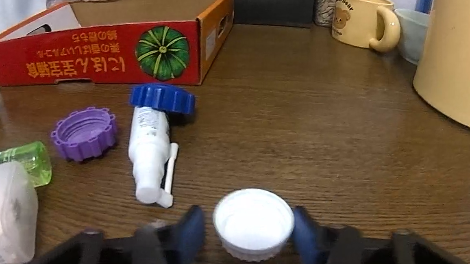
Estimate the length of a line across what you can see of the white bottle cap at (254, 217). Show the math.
Real size ~ 3.4 cm
Edge pixels: (237, 258), (266, 190)
Apparent size = sqrt((266 - 237)**2 + (258 - 190)**2) = 74 px
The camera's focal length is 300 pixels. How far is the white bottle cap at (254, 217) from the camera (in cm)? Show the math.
Depth = focal length * real size / apparent size = 300 * 3.4 / 74 = 13.8 cm
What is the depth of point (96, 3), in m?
0.466
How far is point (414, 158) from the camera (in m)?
0.219
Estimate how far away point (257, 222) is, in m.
0.129
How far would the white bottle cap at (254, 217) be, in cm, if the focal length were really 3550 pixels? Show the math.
Depth = focal length * real size / apparent size = 3550 * 3.4 / 74 = 163.1 cm
